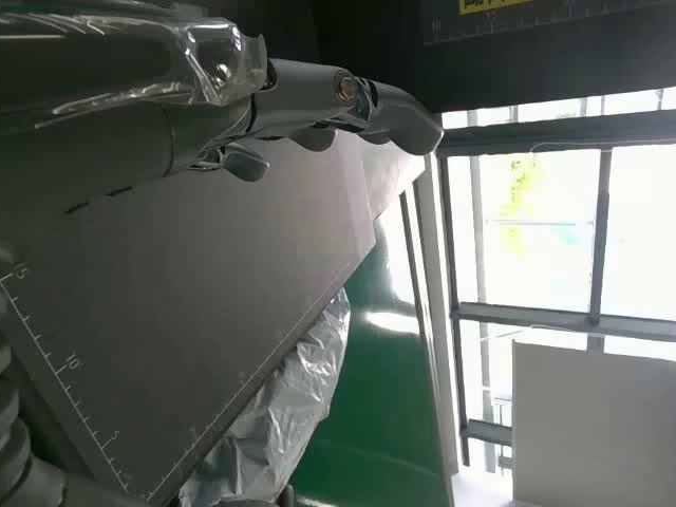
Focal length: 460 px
the spot at [542, 89] camera depth	0.291 m
sensor-to-spot at [621, 63] distance	0.264 m
lens-to-spot at [434, 26] distance	0.298 m
sensor-to-spot at [513, 37] distance	0.281 m
measured depth of the spot at [482, 96]	0.308 m
camera range to the spot at [411, 76]	0.322 m
